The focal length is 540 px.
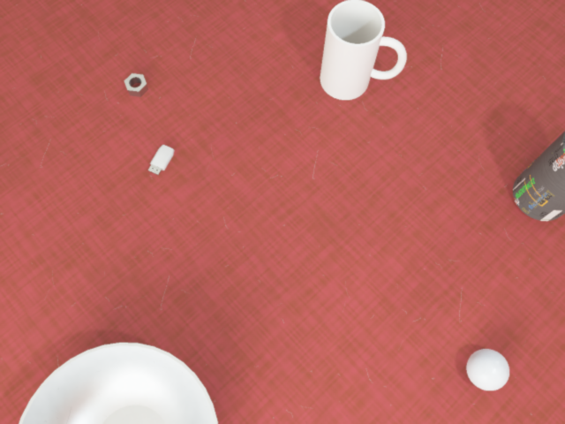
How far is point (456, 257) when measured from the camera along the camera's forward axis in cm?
64.7

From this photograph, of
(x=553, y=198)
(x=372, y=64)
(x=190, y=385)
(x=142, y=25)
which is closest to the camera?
(x=190, y=385)

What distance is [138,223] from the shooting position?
0.655 metres

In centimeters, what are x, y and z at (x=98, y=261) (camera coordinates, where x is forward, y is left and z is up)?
(63.9, 21.6, -5.8)

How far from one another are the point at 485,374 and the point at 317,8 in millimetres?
527

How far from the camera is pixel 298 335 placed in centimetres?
61.2

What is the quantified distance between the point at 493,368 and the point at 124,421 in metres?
0.389

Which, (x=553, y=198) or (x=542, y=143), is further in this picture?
(x=542, y=143)

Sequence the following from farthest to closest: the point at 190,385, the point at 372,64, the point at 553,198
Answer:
the point at 372,64
the point at 553,198
the point at 190,385

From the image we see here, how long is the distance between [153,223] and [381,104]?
13.09 inches

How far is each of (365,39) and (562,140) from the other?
0.872 ft

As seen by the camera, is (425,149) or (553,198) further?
(425,149)

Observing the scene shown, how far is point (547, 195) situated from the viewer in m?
0.606

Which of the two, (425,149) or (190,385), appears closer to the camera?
(190,385)

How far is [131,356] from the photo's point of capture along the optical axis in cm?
56.4

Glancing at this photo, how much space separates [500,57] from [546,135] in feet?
0.418

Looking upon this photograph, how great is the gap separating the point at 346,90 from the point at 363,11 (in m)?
0.099

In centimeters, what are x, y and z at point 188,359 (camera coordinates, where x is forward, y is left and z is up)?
(60.1, 10.4, -16.3)

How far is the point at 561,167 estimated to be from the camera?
56.2cm

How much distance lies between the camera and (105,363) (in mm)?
564

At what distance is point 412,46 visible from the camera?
75.2 centimetres

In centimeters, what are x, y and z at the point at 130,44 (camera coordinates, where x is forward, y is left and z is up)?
(74.6, 20.9, 22.9)

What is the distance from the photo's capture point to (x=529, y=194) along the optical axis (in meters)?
0.633
